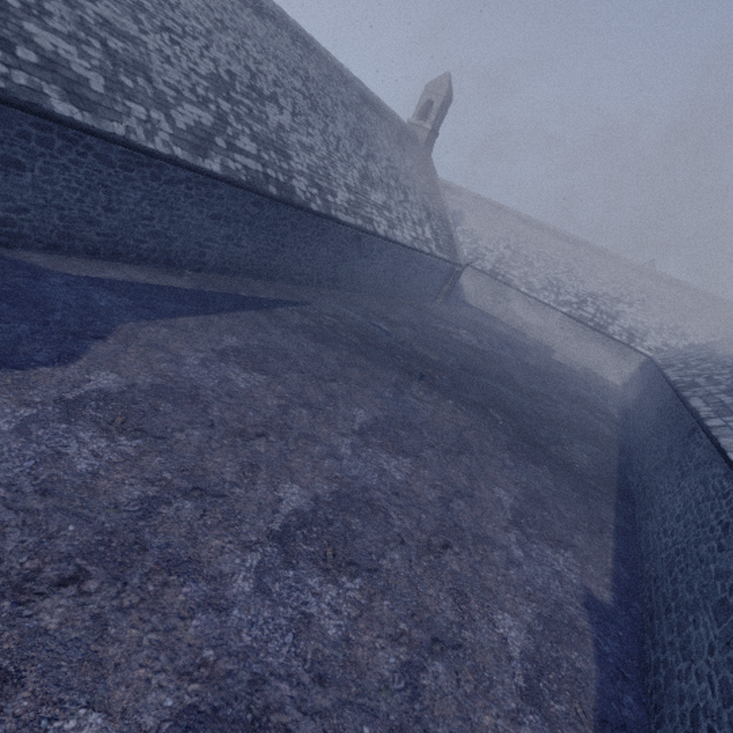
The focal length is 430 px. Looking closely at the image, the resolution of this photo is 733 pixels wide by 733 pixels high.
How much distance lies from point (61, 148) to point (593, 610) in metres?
12.8

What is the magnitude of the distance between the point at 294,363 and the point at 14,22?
830cm

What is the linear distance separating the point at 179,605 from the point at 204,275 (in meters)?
10.5

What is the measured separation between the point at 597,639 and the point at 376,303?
1554 cm

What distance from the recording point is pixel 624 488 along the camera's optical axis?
1228cm

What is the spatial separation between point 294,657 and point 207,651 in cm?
80

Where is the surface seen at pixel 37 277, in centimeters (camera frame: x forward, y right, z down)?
(843, -634, -173)

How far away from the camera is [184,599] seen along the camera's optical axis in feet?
14.0

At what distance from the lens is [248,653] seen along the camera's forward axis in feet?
13.4

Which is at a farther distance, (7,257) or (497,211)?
(497,211)

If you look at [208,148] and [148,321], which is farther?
[208,148]

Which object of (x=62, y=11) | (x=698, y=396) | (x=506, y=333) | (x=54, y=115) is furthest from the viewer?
(x=506, y=333)

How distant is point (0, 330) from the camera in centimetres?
658

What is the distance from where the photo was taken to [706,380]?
49.1 feet

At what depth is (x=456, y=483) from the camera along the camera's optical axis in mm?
8438

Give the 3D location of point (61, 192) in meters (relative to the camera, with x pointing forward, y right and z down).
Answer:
(9.11, -6.41, -3.69)

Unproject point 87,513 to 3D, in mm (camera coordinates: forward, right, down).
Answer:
(4615, -2866, 1494)

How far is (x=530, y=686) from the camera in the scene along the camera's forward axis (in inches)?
200

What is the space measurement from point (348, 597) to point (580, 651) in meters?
3.40

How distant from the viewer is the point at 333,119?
1803 cm

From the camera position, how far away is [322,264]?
1717 centimetres

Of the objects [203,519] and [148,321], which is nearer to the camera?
[203,519]

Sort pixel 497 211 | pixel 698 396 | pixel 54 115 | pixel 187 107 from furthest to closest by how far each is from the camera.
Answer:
1. pixel 497 211
2. pixel 698 396
3. pixel 187 107
4. pixel 54 115
